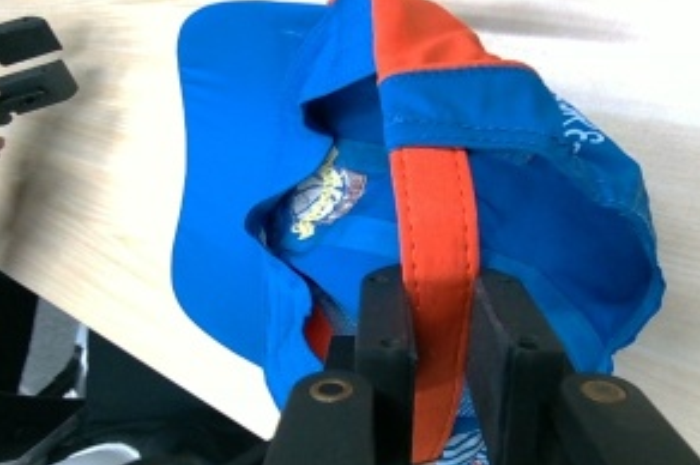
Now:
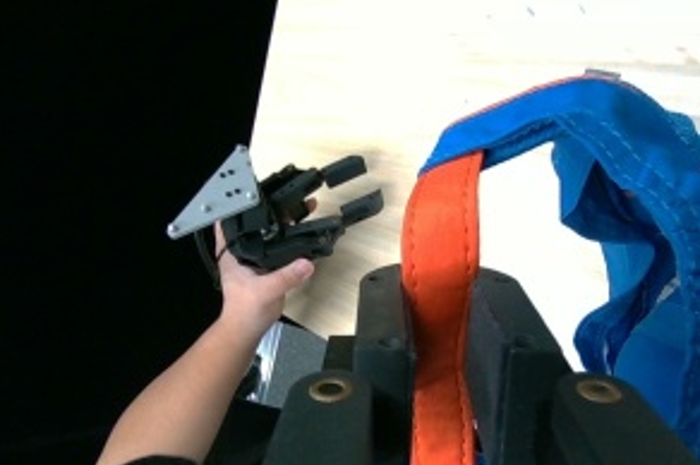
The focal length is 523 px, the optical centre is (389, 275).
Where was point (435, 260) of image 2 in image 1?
moved
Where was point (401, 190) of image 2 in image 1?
[114, 80]
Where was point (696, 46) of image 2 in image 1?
out of view
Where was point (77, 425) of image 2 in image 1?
out of view
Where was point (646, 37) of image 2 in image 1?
out of view
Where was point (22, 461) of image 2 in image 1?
out of view
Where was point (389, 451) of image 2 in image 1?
on the gripper
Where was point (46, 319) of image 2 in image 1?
out of view
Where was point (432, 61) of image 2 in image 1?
out of view
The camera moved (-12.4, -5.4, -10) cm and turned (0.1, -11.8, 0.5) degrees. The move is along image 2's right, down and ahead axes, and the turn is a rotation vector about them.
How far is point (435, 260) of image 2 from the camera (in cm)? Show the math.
Same point in image 1: it moved, so can't triangulate
Estimated depth ≈ 10.5 cm
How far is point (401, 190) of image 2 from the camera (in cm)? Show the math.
Same point in image 1: (114, 80)
Lens distortion: small
Corrected for the turn = (114, 80) rotated by (-0.1, 11.8, -0.5) degrees = (238, 98)
Shift in x = 238 − 401 = -163 px
Pixels from centre = 238 − 389 = -151 px
Depth = (focal length × move right − pixels from centre × move ahead) ÷ shift = (523 × (-12.4) − (-151) × (-10)) ÷ (-163) = (-6485.2 − 1510) ÷ (-163) = -7995.2 ÷ (-163) = 49.1 cm
